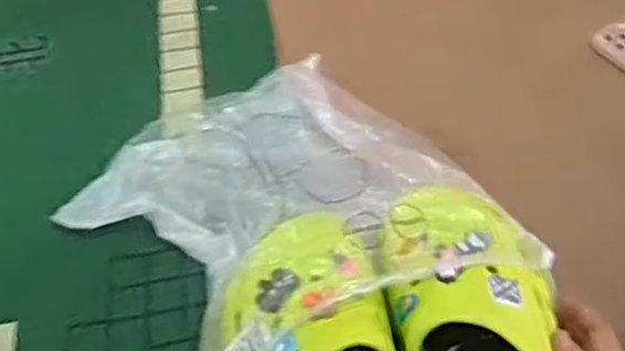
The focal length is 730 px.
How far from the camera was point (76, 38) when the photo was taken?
80.3cm

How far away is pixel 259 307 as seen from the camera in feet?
1.66

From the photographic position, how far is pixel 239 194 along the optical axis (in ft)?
1.97

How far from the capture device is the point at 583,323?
50.5 centimetres

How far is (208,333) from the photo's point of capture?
52.6cm

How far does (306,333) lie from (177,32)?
444mm

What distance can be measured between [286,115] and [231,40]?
0.572ft

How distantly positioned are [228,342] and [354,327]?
9.5cm

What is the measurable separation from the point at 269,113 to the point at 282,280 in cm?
19.5

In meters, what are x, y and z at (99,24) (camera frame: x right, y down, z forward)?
(-0.227, -0.164, 0.816)

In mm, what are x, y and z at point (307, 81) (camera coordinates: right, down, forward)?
(-4, -87, 676)

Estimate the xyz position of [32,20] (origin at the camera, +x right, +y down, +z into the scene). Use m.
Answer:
(-0.296, -0.168, 0.821)

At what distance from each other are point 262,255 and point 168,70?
0.32 m

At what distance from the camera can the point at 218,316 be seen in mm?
531

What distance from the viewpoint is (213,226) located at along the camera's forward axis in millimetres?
629

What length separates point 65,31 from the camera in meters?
0.81

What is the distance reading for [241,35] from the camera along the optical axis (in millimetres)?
788

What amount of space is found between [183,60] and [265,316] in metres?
0.37
